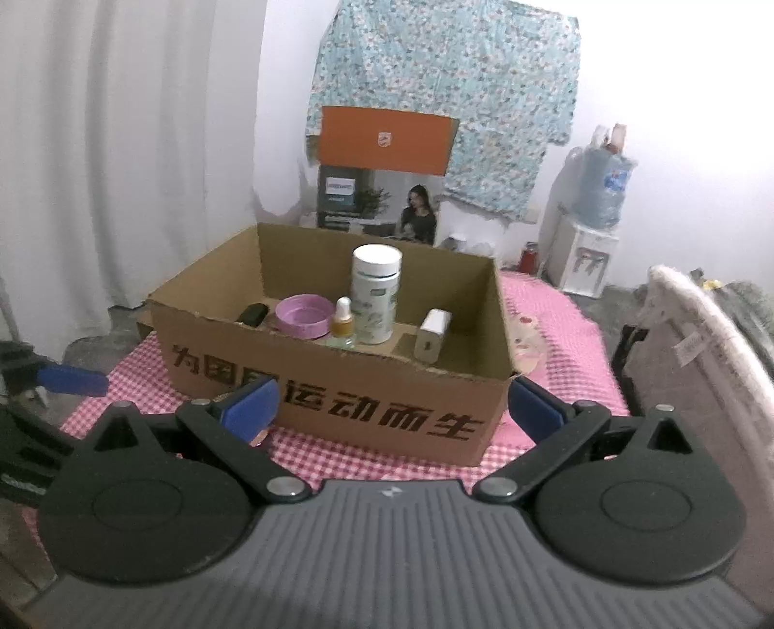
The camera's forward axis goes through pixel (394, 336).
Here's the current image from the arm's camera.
Where would the white charger plug be in the camera's coordinate system (x forward, y left, z up)? Give x, y, z in metres.
Answer:
(0.402, -0.045, -0.034)
